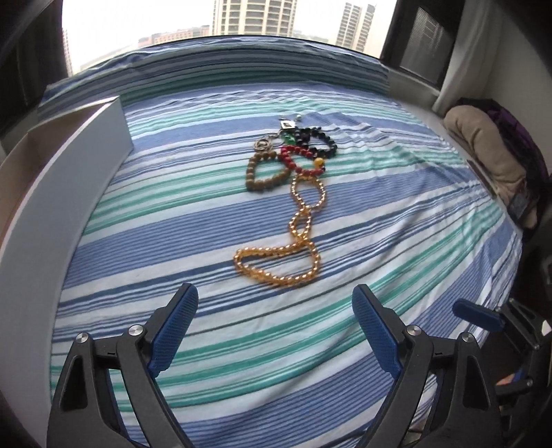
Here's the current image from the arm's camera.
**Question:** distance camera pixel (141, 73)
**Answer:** I'd say 348 mm.

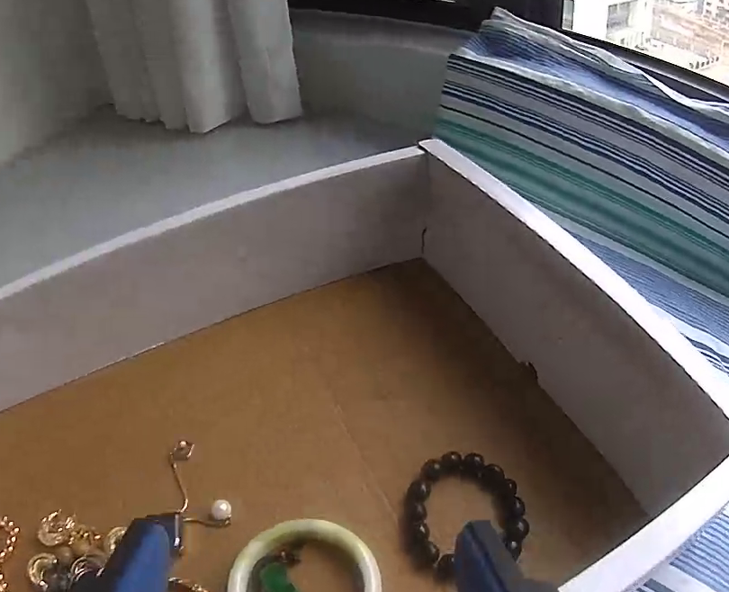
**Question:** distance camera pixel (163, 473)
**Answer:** I'd say 305 mm.

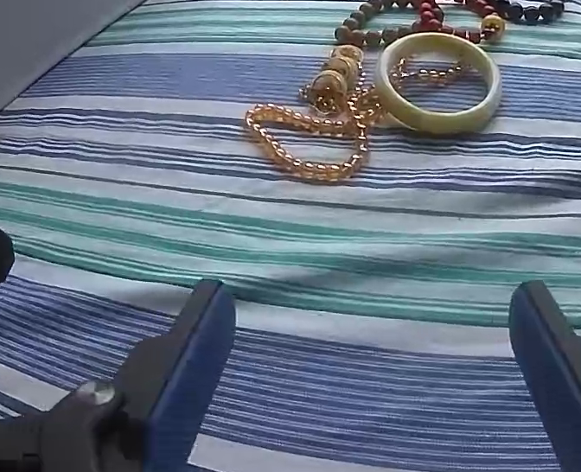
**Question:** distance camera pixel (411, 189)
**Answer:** I'd say 267 mm.

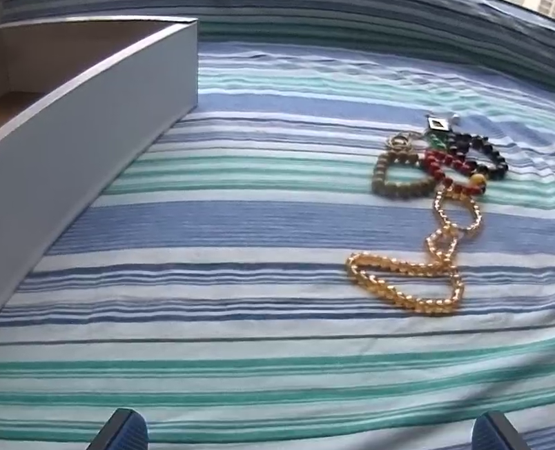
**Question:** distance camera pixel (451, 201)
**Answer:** I'd say 355 mm.

